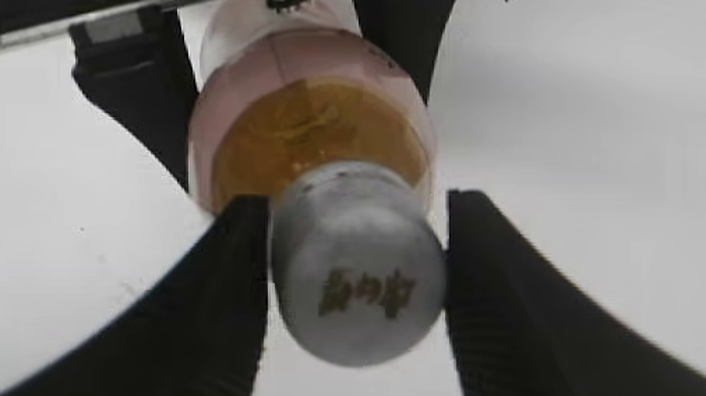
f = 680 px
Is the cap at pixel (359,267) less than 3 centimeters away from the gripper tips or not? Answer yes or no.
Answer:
Yes.
